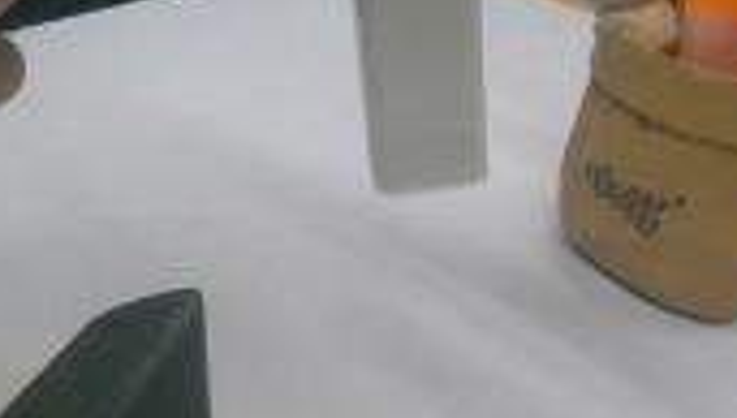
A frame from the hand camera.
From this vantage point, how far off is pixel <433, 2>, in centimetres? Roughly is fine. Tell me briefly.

In camera coordinates, pixel <433, 2> has a depth of 15 cm.

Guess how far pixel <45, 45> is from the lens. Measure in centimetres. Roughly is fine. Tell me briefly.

From the viewpoint of this photo, pixel <45, 45> is 47 cm away.

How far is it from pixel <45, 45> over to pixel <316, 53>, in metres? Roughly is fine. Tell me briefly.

Pixel <45, 45> and pixel <316, 53> sit about 0.13 m from each other.

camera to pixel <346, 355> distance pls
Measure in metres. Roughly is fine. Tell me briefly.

Relative to the camera, pixel <346, 355> sits at a depth of 0.26 m.

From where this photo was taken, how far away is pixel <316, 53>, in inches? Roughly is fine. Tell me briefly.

The range from the camera to pixel <316, 53> is 18 in.

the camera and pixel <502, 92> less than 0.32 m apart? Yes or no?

No.

